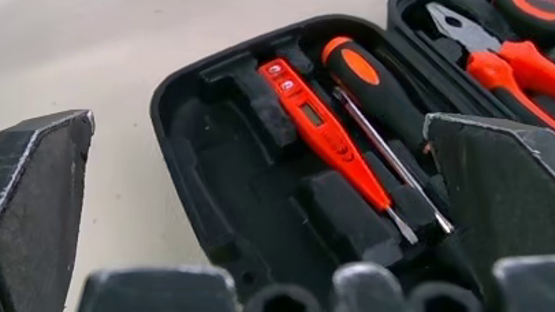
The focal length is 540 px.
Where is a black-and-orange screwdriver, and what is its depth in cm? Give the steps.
Position in the image: (317, 125)
Edges: (327, 163), (353, 143)
Size in the image = √((353 − 327)² + (163 − 143)²) = 33 px
Real size ≈ 1.5 cm
Depth = focal length × real size ÷ size in the image = 540 × 1.5 ÷ 33 = 24.5 cm
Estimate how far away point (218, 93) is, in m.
0.284
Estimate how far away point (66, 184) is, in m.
0.086
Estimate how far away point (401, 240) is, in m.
0.221
